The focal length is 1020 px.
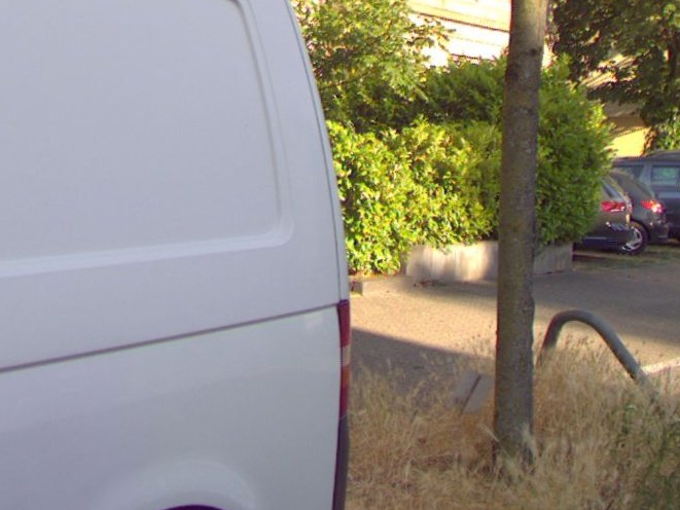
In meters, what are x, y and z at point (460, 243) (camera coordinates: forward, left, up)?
(12.83, -1.33, 0.16)

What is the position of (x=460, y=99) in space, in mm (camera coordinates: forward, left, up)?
(14863, -1572, 2102)

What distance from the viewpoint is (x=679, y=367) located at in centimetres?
832

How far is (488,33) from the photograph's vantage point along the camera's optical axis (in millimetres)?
24834

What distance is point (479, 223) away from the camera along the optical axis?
1283 centimetres

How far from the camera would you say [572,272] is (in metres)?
14.2

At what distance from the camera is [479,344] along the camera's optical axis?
8.69m

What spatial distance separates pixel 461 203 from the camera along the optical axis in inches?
498

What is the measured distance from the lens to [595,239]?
55.5 ft

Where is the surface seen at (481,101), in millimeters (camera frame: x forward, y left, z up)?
(14516, -1809, 2009)

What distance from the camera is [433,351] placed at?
26.9 feet

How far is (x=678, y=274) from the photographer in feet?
48.9

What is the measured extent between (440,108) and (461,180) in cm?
245

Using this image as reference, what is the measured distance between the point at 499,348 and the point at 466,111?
681 centimetres

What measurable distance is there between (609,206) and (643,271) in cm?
195
